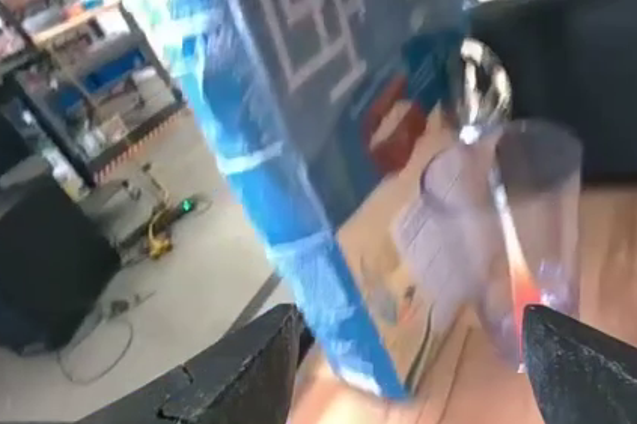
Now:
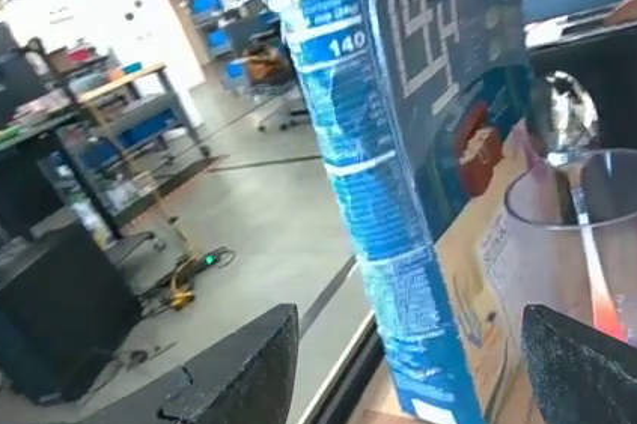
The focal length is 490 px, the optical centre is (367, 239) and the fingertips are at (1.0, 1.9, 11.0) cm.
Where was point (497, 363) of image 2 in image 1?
[418, 336]
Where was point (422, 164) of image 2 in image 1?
[319, 151]
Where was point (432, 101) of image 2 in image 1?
[331, 85]
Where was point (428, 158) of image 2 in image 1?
[328, 144]
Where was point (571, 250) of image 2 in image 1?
[488, 226]
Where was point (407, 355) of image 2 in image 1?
[323, 333]
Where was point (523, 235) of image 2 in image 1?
[441, 212]
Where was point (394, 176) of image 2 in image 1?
[283, 167]
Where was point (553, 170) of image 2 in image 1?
[470, 146]
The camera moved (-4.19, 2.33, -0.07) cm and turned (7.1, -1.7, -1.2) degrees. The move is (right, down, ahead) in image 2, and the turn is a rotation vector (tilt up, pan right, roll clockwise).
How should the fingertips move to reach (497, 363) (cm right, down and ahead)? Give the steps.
Same point in image 1: (418, 336)
Lens distortion: small
Corrected for the turn = (418, 336) rotated by (-7.1, 1.7, 1.2) degrees = (432, 403)
Parallax in x = 432 - 497 = -65 px
Pixels from centre = 432 - 367 = 65 px
Depth = (focal length · move right - pixels from centre · move ahead) / parallax = (490 · (-4.19) - 65 · (-0.07)) / (-65) = (-2053.1 - (-4.55)) / (-65) = -2048.55 / (-65) = 31.5 cm
Right of the camera = (x - centre x) · depth / focal length = (497 - 367) · 31.5 / 490 = 8.4 cm
Down from the camera = (y - centre y) · depth / focal length = (363 - 239) · 31.5 / 490 = 8.0 cm
Offset = (right, down, depth) - fingertips = (8.4, 8.0, 31.5) - (1.0, 1.9, 11.0) = (7.4, 6.1, 20.5) cm
Between the fingers? no
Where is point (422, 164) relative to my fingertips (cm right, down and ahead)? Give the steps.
Same point in image 1: (319, 151)
Lens distortion: small
Corrected for the turn = (319, 151) rotated by (-7.1, 1.7, 1.2) degrees = (335, 212)
Parallax in x = 335 - 422 = -87 px
Pixels from centre = 335 - 367 = -32 px
Depth = (focal length · move right - pixels from centre · move ahead) / parallax = (490 · (-4.19) - (-32) · (-0.07)) / (-87) = (-2053.1 - 2.24) / (-87) = -2055.34 / (-87) = 23.6 cm
Right of the camera = (x - centre x) · depth / focal length = (422 - 367) · 23.6 / 490 = 2.6 cm
Down from the camera = (y - centre y) · depth / focal length = (164 - 239) · 23.6 / 490 = -3.6 cm
Offset = (right, down, depth) - fingertips = (2.6, -3.6, 23.6) - (1.0, 1.9, 11.0) = (1.6, -5.5, 12.6) cm
Between the fingers? no
